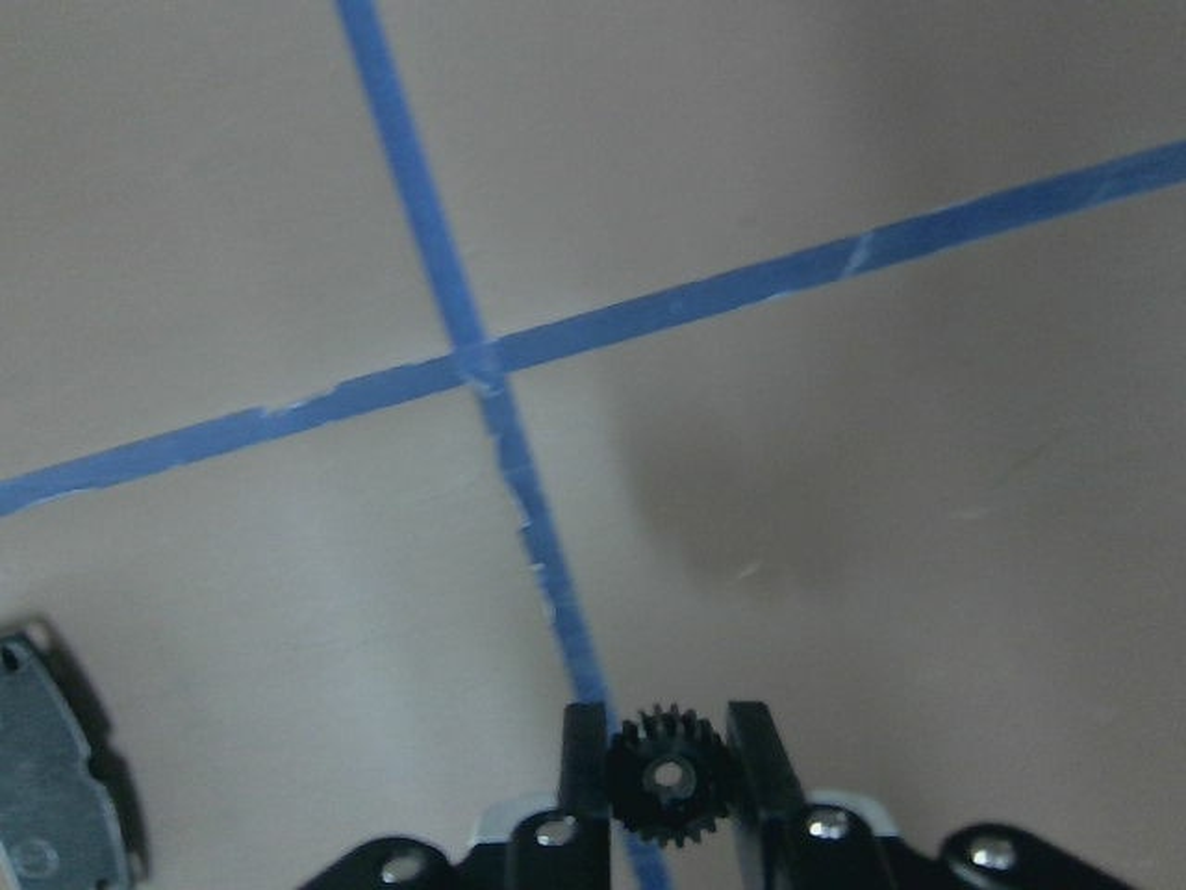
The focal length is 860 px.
Q: How wide do my fingers need to spread to hold the small black toothed bearing gear, in centimetres? Tell me briefly.
A: Around 1.9 cm, I'd say.
